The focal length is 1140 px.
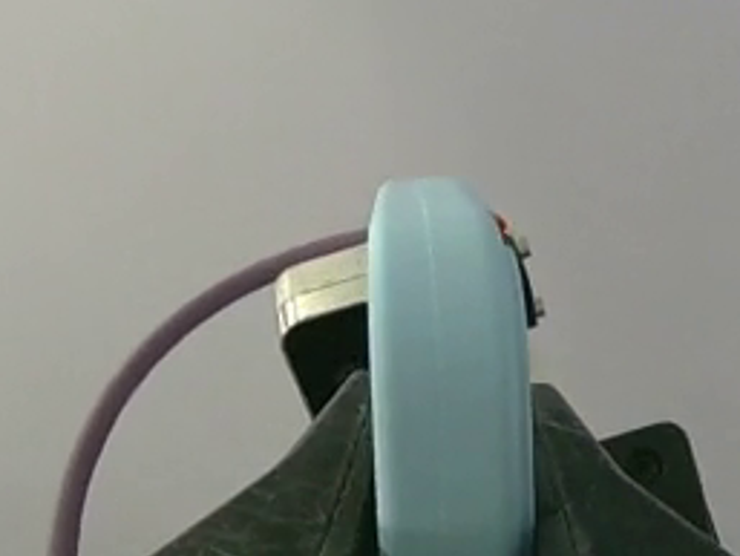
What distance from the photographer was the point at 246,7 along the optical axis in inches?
28.97

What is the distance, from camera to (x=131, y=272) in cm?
76.6

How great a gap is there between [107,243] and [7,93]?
11.6 cm

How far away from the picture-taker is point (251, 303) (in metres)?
0.760

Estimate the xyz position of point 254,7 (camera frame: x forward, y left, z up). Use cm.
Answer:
(73.5, 7.3, 17.4)

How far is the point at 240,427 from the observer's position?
77.2cm

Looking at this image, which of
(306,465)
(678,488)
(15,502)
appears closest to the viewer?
(306,465)

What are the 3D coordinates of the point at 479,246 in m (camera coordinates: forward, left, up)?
(0.116, -0.011, 0.003)

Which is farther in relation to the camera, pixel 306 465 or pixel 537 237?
pixel 537 237

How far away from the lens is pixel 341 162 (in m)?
0.743

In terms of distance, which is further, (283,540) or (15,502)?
(15,502)

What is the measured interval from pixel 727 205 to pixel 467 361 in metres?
0.659

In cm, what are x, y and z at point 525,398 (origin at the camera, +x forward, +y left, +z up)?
(10.9, -1.5, -1.2)

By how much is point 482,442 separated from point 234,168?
66.0 cm

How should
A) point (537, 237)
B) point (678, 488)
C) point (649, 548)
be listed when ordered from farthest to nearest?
point (537, 237) → point (678, 488) → point (649, 548)

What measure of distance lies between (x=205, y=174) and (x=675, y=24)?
31.9 cm

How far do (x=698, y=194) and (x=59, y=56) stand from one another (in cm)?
42.5

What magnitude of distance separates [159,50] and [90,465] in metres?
0.280

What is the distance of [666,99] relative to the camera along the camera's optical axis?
0.720 meters

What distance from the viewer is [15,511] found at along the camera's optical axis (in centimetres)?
79.6

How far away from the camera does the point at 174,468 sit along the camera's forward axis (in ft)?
2.561

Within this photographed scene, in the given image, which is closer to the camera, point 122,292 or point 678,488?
point 678,488

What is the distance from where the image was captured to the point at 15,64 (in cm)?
75.6
